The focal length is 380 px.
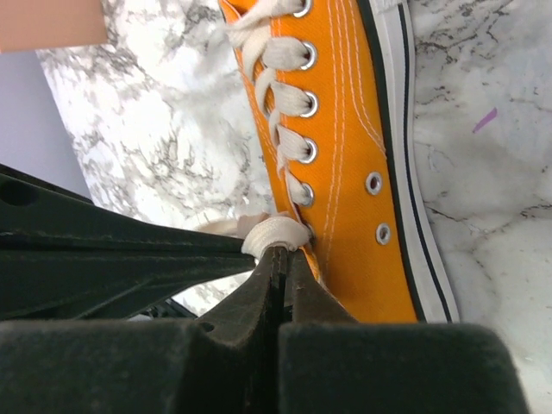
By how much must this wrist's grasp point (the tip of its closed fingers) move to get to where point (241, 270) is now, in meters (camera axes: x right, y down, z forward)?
(-0.019, 0.005, 0.001)

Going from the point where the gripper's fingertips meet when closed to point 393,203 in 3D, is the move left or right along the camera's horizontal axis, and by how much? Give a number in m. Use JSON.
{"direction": "right", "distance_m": 0.041}

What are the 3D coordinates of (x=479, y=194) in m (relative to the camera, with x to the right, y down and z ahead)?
(0.083, -0.005, 0.147)

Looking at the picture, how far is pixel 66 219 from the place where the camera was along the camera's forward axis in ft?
0.396

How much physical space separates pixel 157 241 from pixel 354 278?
7.2cm

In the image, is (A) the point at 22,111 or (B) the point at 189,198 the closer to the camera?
(B) the point at 189,198

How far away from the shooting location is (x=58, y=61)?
0.528m

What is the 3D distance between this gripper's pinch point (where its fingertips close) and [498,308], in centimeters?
9.7

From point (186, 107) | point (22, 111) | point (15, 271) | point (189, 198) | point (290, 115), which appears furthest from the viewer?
point (22, 111)

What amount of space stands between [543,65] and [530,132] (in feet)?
0.074

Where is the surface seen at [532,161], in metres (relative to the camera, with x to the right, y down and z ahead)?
(0.093, -0.016, 0.128)

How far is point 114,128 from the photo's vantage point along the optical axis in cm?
45.4

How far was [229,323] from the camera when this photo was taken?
0.255ft

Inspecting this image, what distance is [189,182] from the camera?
0.349 meters

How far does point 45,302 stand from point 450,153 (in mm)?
153

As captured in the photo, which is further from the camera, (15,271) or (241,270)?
(241,270)

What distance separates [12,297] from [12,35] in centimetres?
31.1

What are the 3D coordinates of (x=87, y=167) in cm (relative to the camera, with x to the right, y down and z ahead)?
(-30.0, -6.3, 61.8)

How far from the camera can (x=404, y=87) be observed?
0.143 m

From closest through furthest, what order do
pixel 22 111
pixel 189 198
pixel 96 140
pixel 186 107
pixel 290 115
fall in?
pixel 290 115 < pixel 186 107 < pixel 189 198 < pixel 96 140 < pixel 22 111

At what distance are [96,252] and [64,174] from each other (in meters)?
0.651

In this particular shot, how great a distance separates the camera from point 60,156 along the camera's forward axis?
0.681m

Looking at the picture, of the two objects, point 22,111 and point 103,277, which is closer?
point 103,277

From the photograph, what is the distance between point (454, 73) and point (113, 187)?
505 millimetres

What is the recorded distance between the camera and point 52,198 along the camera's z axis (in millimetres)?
121

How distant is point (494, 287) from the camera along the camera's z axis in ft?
0.512

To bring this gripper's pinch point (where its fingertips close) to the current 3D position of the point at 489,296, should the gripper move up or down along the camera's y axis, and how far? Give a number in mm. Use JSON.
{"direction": "down", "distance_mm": 20}
